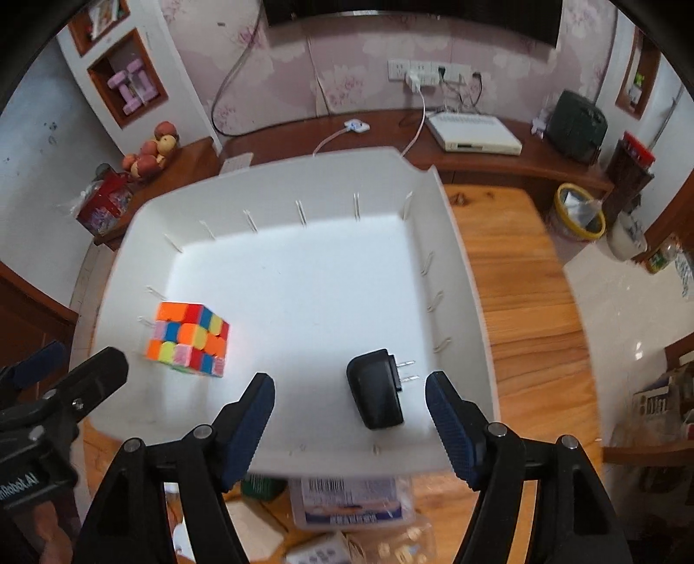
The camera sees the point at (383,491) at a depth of 15.0 centimetres.
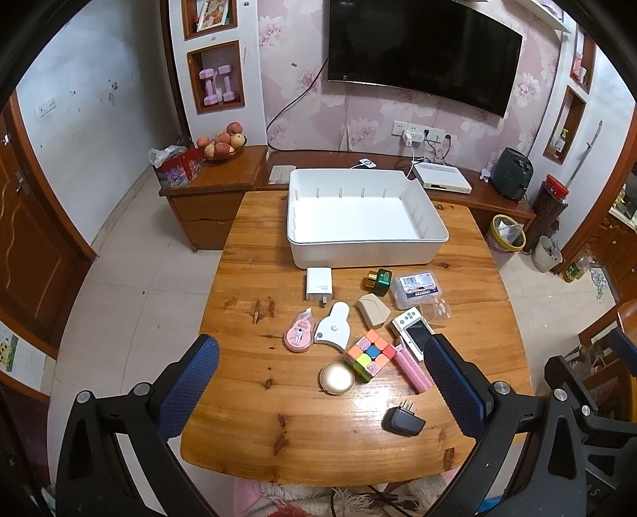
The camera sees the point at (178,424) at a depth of 6.5 centimetres.
